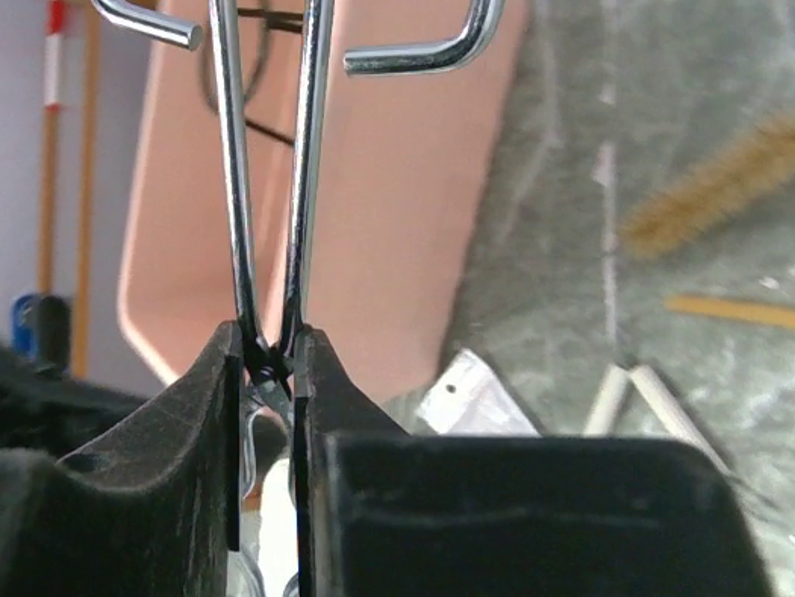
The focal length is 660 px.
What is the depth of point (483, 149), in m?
0.373
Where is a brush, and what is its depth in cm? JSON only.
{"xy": [776, 150], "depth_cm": 26.1}
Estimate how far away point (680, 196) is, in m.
0.291
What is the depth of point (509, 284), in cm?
37.3
